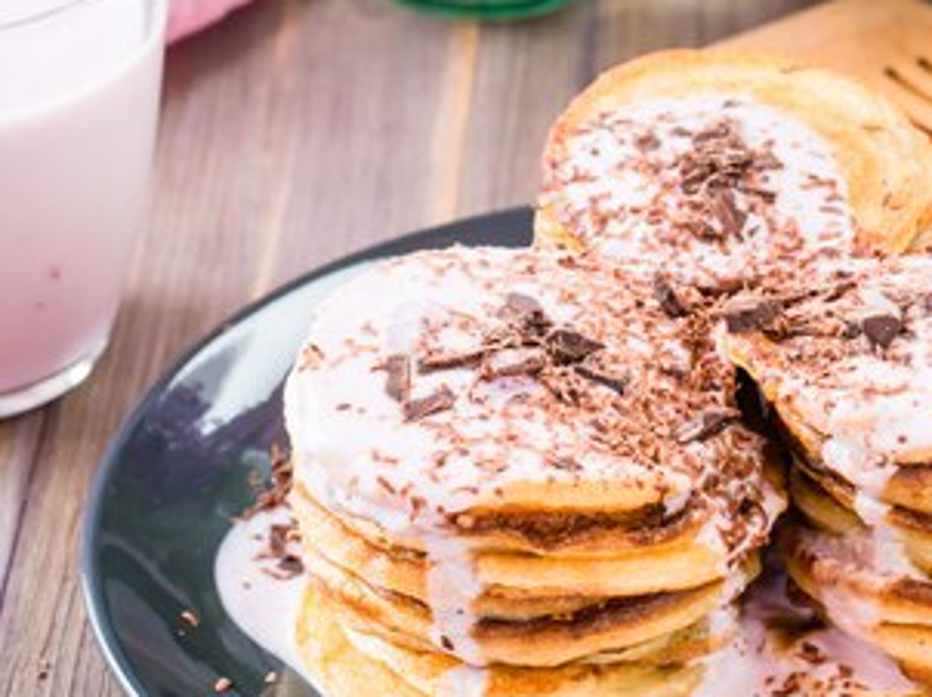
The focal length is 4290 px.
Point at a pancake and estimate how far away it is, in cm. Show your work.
Pixel: (523, 464)
Edges: (288, 390), (763, 538)
Span in the image = √((763 − 288)² + (538 − 390)²) = 498 px
Physical span ≈ 9.8 cm
Depth = focal length × physical span / span in the image = 4290 × 9.8 / 498 = 84.4 cm
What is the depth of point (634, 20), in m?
1.190
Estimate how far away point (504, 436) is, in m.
0.844
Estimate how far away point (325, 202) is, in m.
1.108
